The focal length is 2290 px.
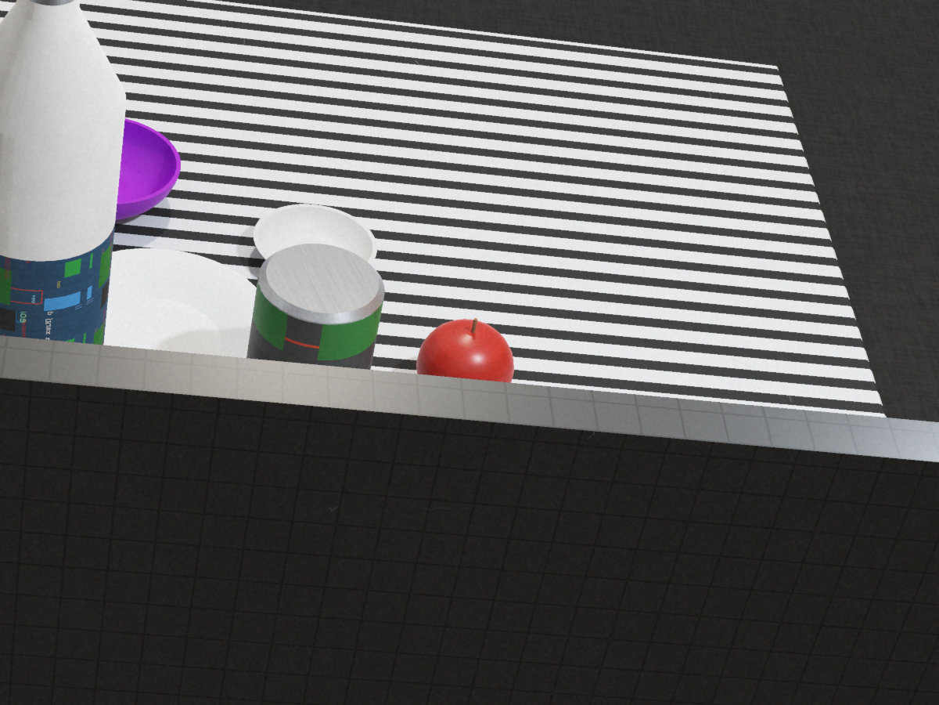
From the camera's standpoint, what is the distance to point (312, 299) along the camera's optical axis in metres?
1.31

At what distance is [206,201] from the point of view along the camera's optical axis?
1.56 m

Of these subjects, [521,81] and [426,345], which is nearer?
[426,345]

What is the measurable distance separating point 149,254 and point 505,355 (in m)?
0.24

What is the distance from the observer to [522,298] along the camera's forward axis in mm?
1533

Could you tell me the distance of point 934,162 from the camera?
3.33m

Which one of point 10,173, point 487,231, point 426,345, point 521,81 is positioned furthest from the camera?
point 521,81

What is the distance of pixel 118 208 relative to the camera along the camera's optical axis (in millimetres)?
1487

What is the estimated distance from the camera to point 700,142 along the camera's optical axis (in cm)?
172.3

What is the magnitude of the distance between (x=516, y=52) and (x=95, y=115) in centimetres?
64.3

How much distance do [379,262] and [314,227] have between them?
1.99 inches

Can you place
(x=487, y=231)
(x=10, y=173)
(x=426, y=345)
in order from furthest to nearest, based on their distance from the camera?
(x=487, y=231) > (x=426, y=345) > (x=10, y=173)

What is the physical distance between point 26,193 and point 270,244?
33.8 centimetres

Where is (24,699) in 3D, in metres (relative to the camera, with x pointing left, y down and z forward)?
(0.150, 0.117, 0.776)

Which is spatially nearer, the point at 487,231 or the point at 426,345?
the point at 426,345

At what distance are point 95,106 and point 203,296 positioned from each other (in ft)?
0.95

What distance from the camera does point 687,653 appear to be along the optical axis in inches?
30.80

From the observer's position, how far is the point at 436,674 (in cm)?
78.1

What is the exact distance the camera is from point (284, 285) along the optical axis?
1.32 metres

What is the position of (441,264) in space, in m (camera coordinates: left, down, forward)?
(0.019, -0.059, 1.547)

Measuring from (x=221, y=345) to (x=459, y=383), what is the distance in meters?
0.73

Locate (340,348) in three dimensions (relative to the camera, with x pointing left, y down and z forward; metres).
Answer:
(0.074, -0.002, 1.320)
